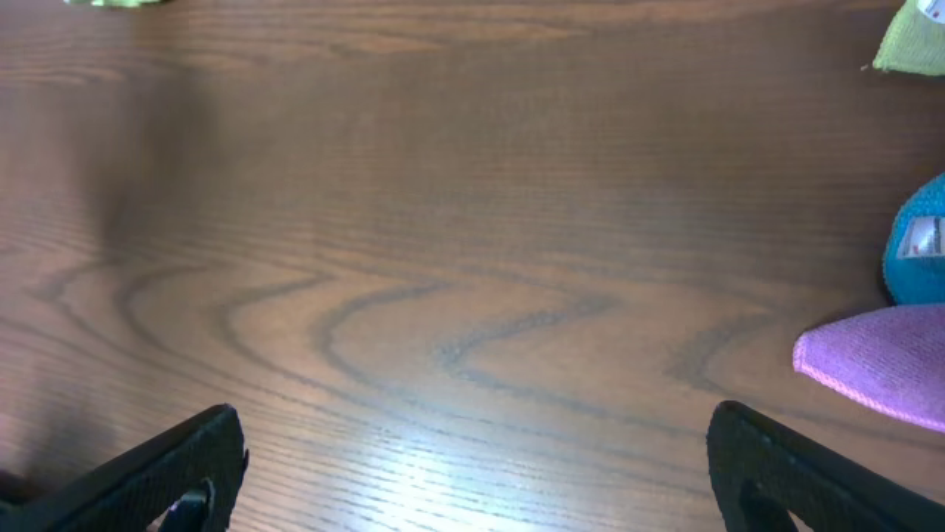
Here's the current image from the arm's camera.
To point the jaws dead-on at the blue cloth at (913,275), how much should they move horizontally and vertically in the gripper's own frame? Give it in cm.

21.4 centimeters right and 2.9 centimeters down

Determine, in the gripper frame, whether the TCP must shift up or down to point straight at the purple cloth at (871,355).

Down

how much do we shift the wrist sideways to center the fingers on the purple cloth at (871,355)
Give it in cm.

18.6 centimeters right

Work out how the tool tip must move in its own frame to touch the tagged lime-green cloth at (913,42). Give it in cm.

22.4 centimeters right, 7.3 centimeters up and 19.6 centimeters forward

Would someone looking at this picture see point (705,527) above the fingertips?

Nope

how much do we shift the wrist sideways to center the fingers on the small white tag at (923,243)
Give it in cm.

21.9 centimeters right

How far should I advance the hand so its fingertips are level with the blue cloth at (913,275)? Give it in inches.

5.3 inches

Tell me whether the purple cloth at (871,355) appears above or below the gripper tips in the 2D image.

Above

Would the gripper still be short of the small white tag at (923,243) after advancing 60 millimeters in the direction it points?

Yep

